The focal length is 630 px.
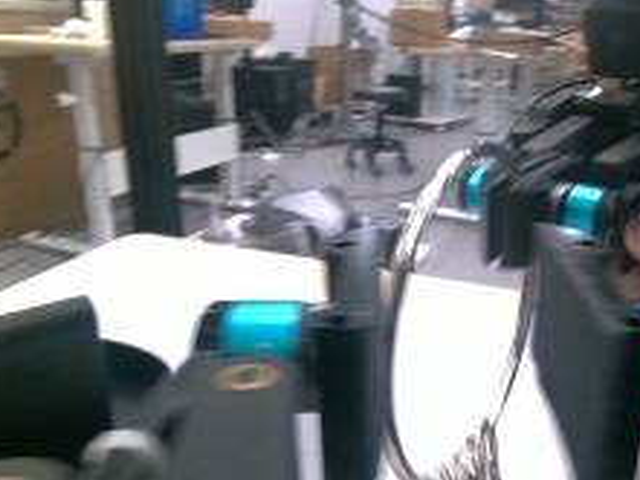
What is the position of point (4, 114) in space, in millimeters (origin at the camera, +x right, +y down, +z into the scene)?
(-1096, -439, 2404)

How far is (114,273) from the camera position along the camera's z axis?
1.961 feet

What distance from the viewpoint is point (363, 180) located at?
3.382 metres

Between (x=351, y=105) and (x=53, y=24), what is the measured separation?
2107 millimetres

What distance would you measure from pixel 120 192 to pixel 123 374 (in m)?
1.867

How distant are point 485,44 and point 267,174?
4.539ft

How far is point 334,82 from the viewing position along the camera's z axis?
4.422 meters

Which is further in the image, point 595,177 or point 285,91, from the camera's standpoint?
point 285,91

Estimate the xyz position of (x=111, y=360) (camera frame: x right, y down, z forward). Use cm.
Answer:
(-12.6, 7.5, 40.4)

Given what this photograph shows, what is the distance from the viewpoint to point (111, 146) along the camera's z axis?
2300 mm

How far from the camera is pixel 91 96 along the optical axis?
7.117 feet

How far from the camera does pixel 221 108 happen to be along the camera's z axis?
9.912 feet

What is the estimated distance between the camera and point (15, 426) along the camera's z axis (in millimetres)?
302

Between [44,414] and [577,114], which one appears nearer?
[577,114]

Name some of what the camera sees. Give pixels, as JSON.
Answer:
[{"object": "ring", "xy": [415, 287]}]

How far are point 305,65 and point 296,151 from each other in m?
0.597

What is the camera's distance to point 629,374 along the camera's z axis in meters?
0.069

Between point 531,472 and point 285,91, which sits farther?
point 285,91
